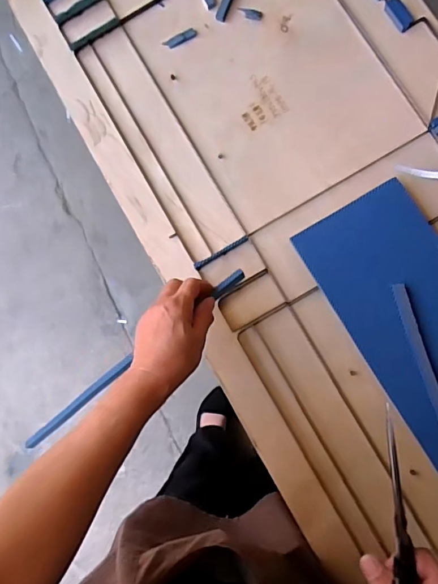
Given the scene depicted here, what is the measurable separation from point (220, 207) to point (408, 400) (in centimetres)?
32.7

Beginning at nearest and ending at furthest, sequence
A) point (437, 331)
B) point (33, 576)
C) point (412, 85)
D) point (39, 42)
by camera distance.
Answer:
point (33, 576) → point (437, 331) → point (412, 85) → point (39, 42)

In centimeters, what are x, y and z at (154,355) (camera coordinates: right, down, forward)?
(-6.3, 6.2, 43.7)

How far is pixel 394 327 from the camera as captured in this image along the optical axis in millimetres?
523

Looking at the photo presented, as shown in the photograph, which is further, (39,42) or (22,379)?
(22,379)

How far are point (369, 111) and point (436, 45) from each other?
11.8 cm

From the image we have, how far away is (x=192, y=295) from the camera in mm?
472

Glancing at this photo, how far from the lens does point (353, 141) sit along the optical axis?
22.31 inches

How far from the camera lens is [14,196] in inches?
58.77

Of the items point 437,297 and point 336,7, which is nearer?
point 437,297

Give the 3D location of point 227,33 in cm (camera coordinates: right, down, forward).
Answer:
(1.2, -34.9, 59.9)

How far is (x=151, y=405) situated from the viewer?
1.379 feet

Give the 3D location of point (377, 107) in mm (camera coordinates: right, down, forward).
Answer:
(204, -237, 570)

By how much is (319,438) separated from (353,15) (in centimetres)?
54.6

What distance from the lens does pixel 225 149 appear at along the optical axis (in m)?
0.586

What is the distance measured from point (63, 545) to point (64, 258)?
1.200 metres

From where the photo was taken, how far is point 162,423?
1341 mm

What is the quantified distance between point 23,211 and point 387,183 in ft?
4.210

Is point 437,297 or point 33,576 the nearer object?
point 33,576

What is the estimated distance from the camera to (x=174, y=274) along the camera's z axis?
1.865 ft

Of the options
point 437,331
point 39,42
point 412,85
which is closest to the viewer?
point 437,331

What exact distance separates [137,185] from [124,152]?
0.052 meters

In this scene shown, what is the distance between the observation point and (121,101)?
607 millimetres
